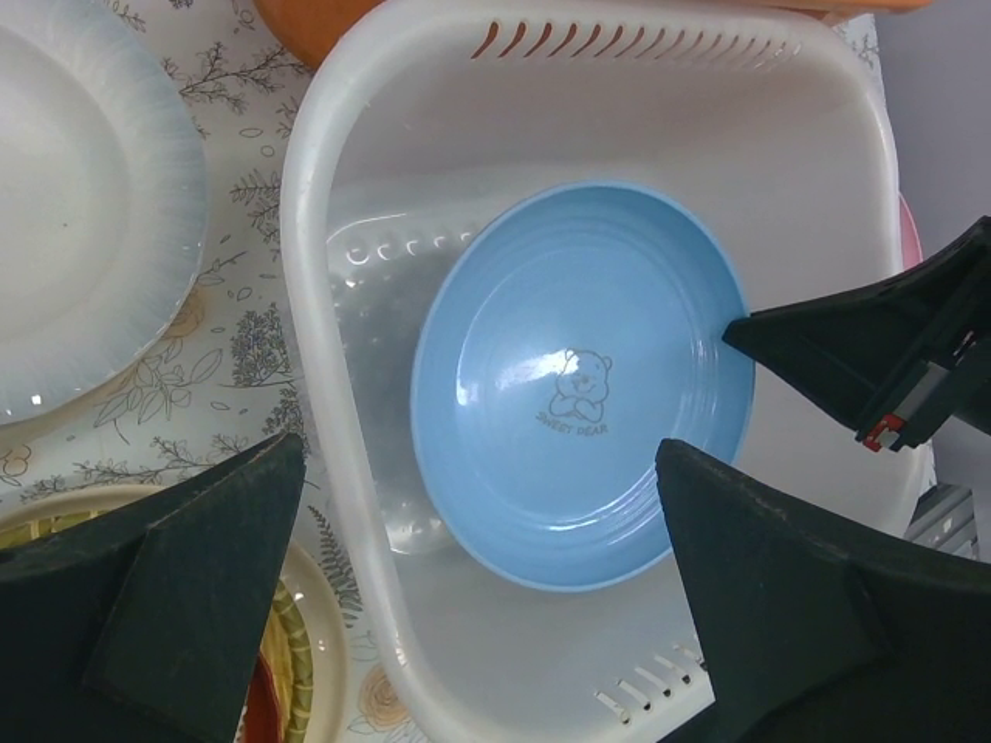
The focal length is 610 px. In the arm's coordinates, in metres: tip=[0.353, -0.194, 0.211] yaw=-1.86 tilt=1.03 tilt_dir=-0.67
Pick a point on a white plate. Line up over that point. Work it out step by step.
White plate: at (101, 147)
Going straight down, the gripper lands at: (284, 425)
Gap right in the picture ~ -0.084 m
Gap up in the picture ~ 0.119 m
Picture right, in the arm's axes = (cos(yaw), sin(yaw)) = (cos(-1.86), sin(-1.86)) = (-0.285, -0.958)
Picture up, in the arm's axes = (-sin(yaw), cos(yaw)) = (0.958, -0.285)
Move = gap right * picture right + gap up * picture up = -0.084 * (-0.285, -0.958) + 0.119 * (0.958, -0.285) = (0.138, 0.047) m
Goal = tip + move = (0.353, -0.194) + (0.138, 0.047) = (0.491, -0.147) m
Distance to move = sqrt(0.138**2 + 0.047**2) = 0.146 m
Lined up to begin with (within 0.02 m)? 0.146 >= 0.02, so no
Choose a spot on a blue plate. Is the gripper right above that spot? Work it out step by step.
Blue plate: at (573, 352)
Going straight down, the gripper lands at: (284, 425)
Gap right in the picture ~ 0.120 m
Gap up in the picture ~ 0.037 m
Picture right, in the arm's axes = (cos(yaw), sin(yaw)) = (cos(-1.86), sin(-1.86)) = (-0.285, -0.958)
Picture up, in the arm's axes = (-sin(yaw), cos(yaw)) = (0.958, -0.285)
Move = gap right * picture right + gap up * picture up = 0.120 * (-0.285, -0.958) + 0.037 * (0.958, -0.285) = (0.001, -0.126) m
Goal = tip + move = (0.353, -0.194) + (0.001, -0.126) = (0.354, -0.320) m
Distance to move = sqrt(0.001**2 + (-0.126)**2) = 0.126 m
Lined up (within 0.02 m)? 0.126 >= 0.02, so no
